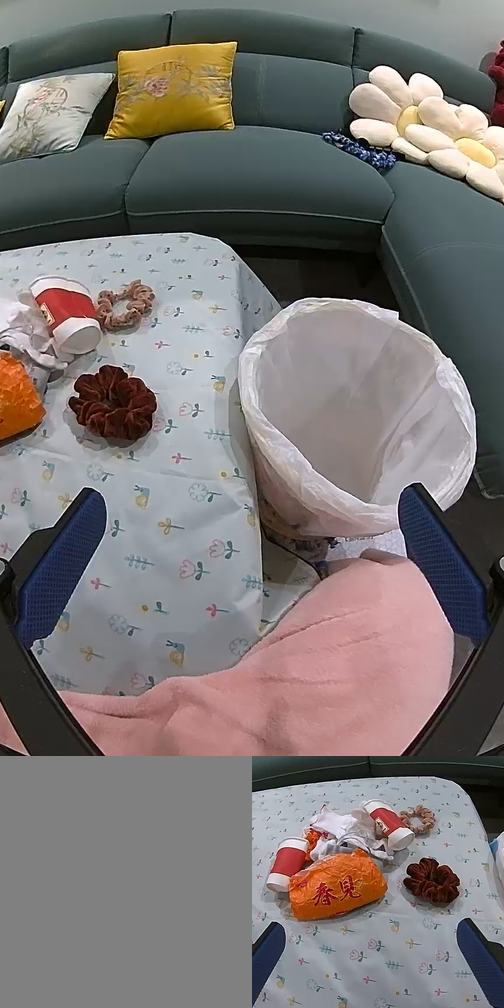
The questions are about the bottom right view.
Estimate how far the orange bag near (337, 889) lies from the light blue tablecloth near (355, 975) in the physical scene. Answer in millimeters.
125 mm

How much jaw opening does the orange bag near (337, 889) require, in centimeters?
8.6 cm

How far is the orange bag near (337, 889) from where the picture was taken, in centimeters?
30.2 cm

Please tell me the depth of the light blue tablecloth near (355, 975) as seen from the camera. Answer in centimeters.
26.4 cm

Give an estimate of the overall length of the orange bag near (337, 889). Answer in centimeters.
14.1 cm

